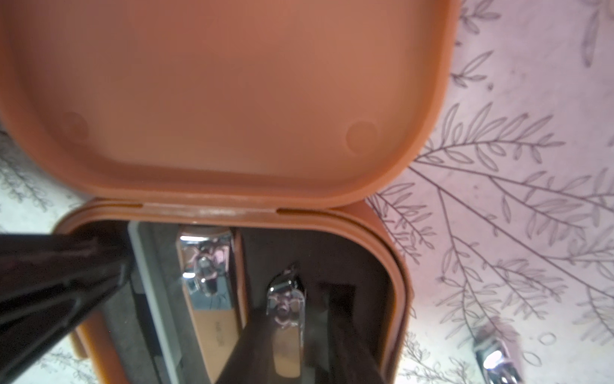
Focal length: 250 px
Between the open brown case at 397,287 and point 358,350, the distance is 0.8 inches.
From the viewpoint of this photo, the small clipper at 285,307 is 3.4 inches away.
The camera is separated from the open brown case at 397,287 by 2.9 inches.
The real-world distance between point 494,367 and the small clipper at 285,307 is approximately 3.2 inches.
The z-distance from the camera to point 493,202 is 3.2 inches.
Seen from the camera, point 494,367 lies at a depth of 3.9 inches.
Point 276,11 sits 2.4 inches from the camera.
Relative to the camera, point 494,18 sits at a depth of 2.4 inches.
